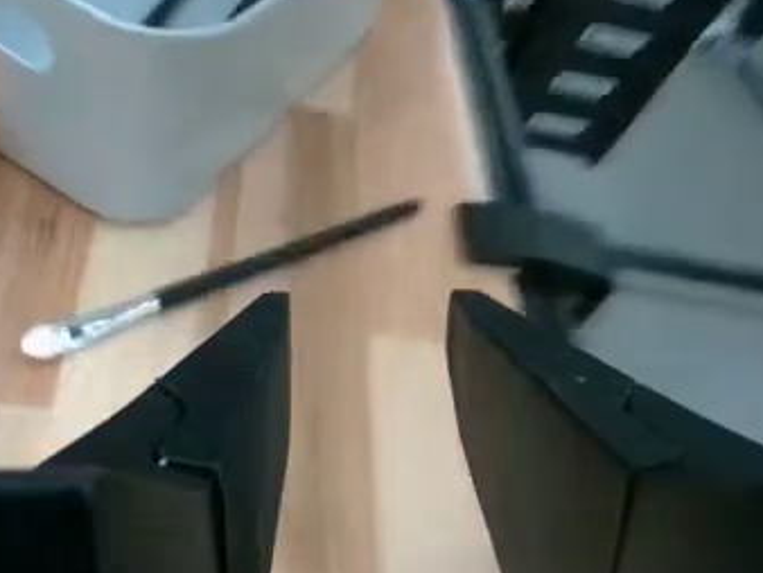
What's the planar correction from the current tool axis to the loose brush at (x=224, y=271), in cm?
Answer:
left 3.8, down 4.3
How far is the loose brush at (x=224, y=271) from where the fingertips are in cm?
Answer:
12.4
